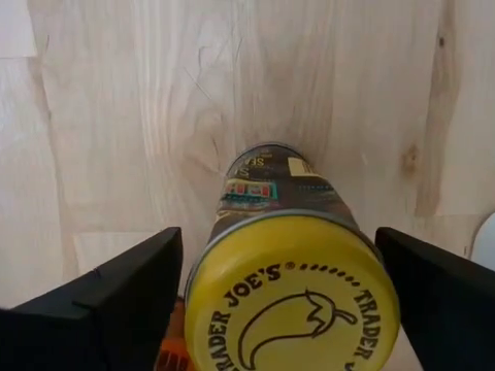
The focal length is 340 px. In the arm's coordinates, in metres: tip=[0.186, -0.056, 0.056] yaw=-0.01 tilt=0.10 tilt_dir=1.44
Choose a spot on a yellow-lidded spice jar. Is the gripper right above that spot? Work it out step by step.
Yellow-lidded spice jar: at (291, 290)
Where the gripper would land: (278, 247)
Gap right in the picture ≈ -0.002 m
Gap up in the picture ≈ 0.008 m (as if seen from straight overhead; perspective puts the point's pixel below the landing spot)
Picture right, in the arm's axes = (cos(yaw), sin(yaw)) = (cos(-0.01), sin(-0.01)) = (1.000, -0.010)
Picture up, in the arm's axes = (-sin(yaw), cos(yaw)) = (0.010, 1.000)
Move = gap right × picture right + gap up × picture up = -0.002 × (1.000, -0.010) + 0.008 × (0.010, 1.000) = (-0.002, 0.008) m
New position = tip + move = (0.186, -0.056) + (-0.002, 0.008) = (0.184, -0.048) m
Distance to move = √((-0.002)² + 0.008²) = 0.008 m
Lined up (within 0.02 m)? 0.008 < 0.02, so yes
